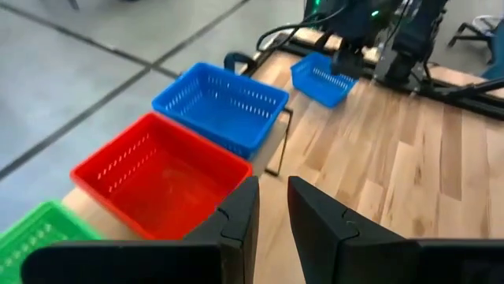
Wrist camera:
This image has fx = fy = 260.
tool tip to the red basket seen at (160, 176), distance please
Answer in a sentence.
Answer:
The separation between the fingertips and the red basket seen at (160, 176) measures 0.258 meters.
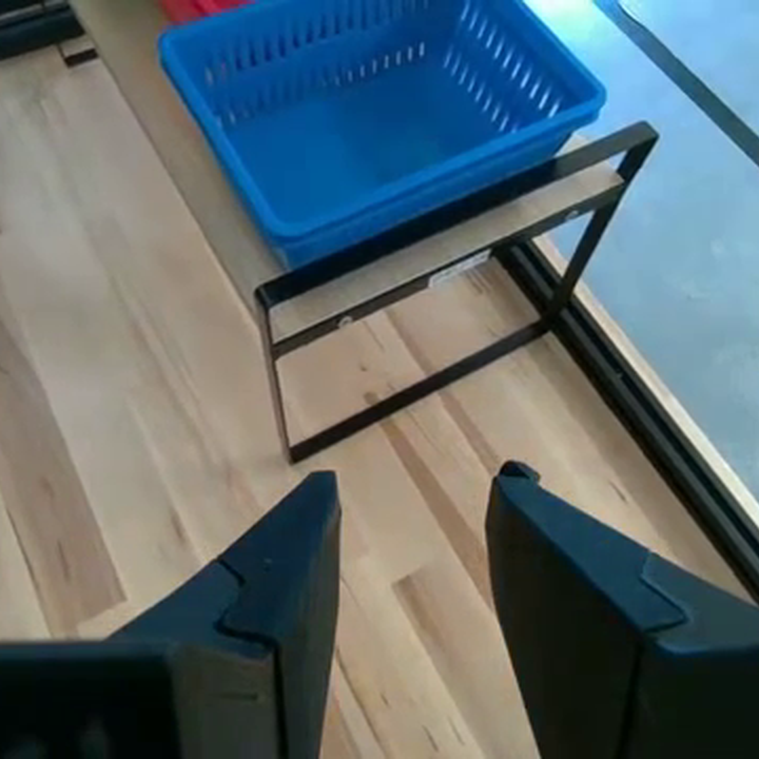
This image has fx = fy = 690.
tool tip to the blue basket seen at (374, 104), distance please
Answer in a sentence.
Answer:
The separation between the fingertips and the blue basket seen at (374, 104) measures 0.289 meters.
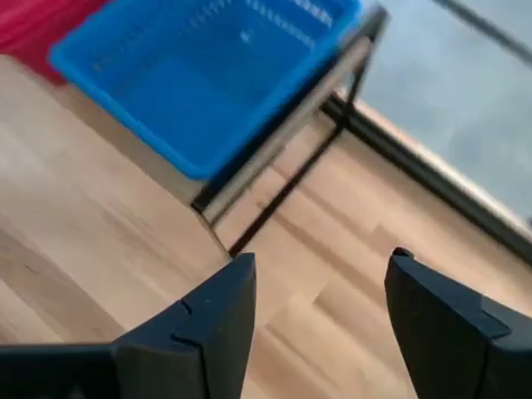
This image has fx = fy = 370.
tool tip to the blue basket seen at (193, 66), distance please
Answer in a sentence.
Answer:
The separation between the fingertips and the blue basket seen at (193, 66) measures 0.225 meters.
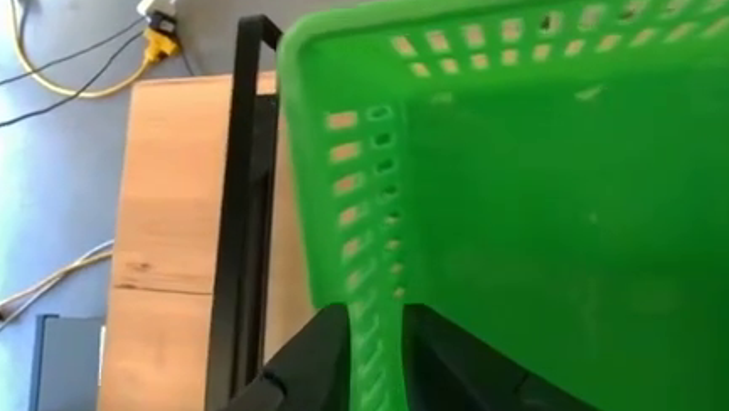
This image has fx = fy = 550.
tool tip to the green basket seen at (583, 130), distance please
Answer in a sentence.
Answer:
The separation between the fingertips and the green basket seen at (583, 130) measures 0.097 meters.
